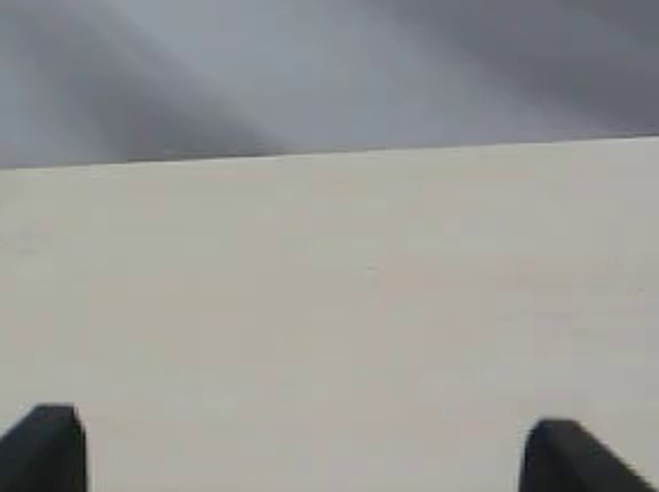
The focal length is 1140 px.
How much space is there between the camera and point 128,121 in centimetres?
96.0

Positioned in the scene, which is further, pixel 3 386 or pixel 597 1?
pixel 597 1

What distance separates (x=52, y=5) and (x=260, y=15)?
168mm

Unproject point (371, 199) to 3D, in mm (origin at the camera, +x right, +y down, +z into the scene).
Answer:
(24, -27, 659)

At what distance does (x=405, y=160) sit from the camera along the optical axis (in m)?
0.704

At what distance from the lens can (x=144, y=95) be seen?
0.947 m

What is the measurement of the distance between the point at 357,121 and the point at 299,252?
37.7 centimetres

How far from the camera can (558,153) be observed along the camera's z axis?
2.273 ft

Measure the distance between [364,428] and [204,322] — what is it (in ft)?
0.389

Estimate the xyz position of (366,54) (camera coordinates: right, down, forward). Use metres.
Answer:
(0.030, -0.157, 0.928)

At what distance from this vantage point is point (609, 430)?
455mm

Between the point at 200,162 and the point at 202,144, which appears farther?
the point at 202,144

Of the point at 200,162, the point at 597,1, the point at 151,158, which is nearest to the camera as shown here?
the point at 200,162

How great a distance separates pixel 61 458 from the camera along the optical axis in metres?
0.105

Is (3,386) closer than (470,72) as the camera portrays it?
Yes

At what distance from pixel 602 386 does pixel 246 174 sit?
11.80 inches

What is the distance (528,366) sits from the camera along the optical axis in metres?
0.497

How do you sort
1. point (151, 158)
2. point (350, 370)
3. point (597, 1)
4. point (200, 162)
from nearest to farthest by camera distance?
point (350, 370) < point (200, 162) < point (597, 1) < point (151, 158)

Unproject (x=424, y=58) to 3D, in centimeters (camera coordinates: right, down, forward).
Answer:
(7.7, -15.2, 92.5)

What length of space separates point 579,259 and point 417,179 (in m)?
0.134

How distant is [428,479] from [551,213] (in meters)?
0.230

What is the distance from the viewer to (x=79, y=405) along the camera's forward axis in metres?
0.499

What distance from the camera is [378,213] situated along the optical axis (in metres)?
0.642
